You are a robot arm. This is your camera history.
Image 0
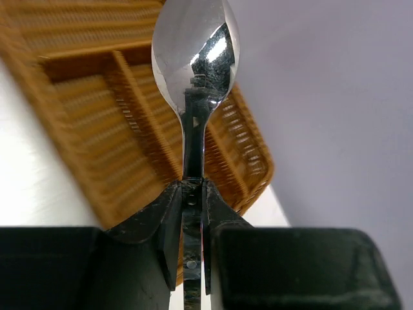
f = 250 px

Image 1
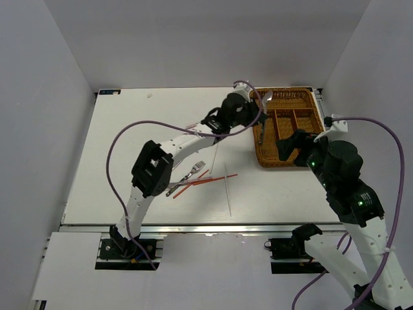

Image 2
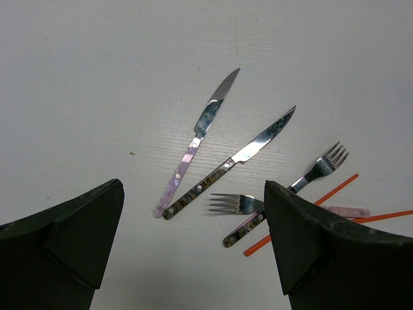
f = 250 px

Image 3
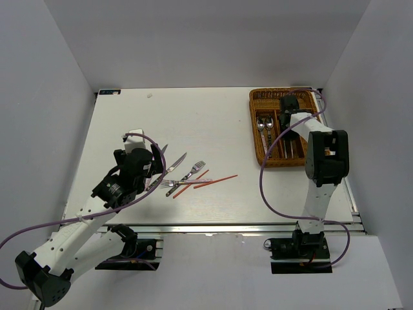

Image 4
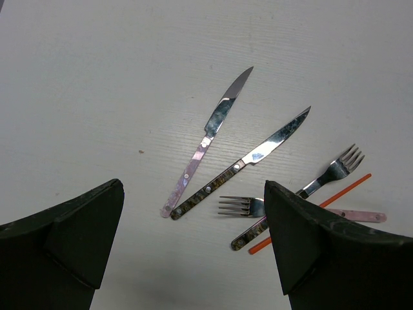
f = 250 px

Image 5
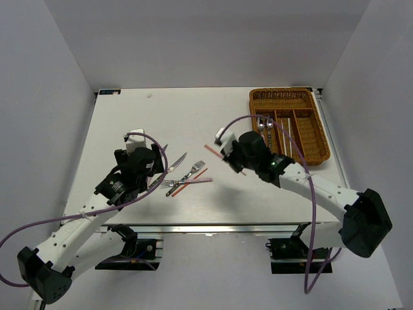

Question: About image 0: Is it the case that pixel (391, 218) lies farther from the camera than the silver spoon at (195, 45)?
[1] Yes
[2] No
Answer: [1] Yes

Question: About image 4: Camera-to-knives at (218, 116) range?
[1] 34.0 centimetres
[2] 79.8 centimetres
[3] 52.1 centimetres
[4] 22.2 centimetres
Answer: [1] 34.0 centimetres

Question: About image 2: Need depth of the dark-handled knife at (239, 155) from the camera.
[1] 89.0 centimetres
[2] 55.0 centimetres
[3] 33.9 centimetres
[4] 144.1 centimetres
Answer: [3] 33.9 centimetres

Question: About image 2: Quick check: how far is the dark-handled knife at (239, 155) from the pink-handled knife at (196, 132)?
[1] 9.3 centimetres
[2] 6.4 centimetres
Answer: [2] 6.4 centimetres

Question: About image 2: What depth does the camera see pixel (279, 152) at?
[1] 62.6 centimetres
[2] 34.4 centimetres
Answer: [2] 34.4 centimetres

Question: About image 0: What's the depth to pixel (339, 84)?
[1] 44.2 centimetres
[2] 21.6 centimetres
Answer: [1] 44.2 centimetres

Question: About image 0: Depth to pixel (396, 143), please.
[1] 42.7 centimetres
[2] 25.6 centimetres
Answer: [1] 42.7 centimetres

